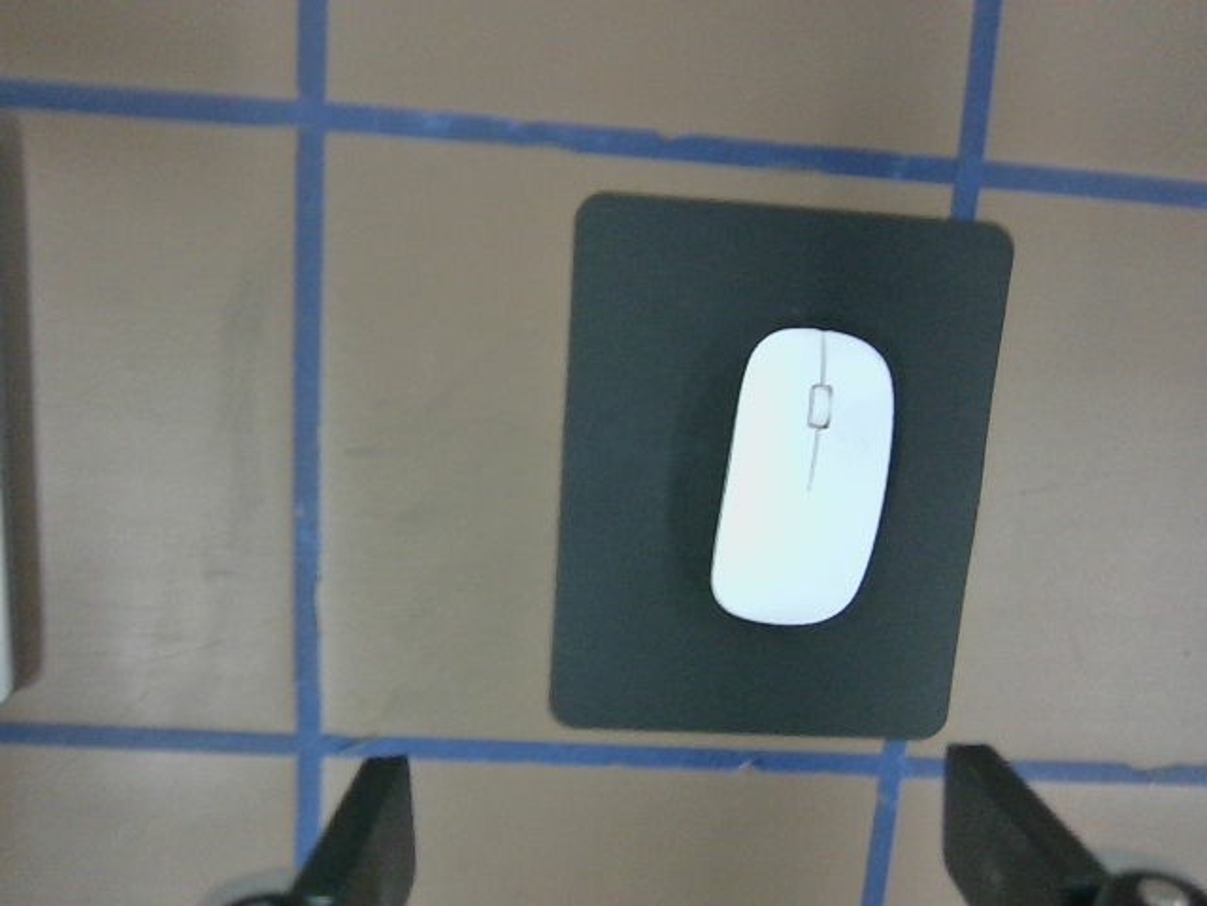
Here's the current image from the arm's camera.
The longest measurement of the mouse is around 4.3 inches.
The mouse has a width of 2.2 inches.
The z-distance from the camera to the mouse is 12.1 inches.
